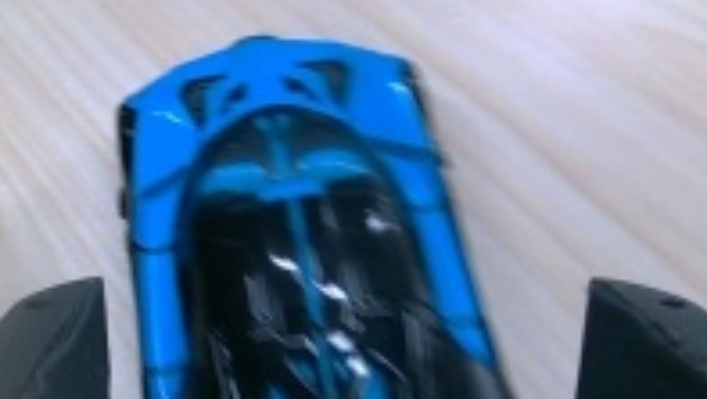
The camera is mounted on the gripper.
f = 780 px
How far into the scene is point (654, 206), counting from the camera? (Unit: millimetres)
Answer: Roughly 182 millimetres
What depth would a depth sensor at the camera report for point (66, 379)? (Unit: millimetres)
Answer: Roughly 79 millimetres
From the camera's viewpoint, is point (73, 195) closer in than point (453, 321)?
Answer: No
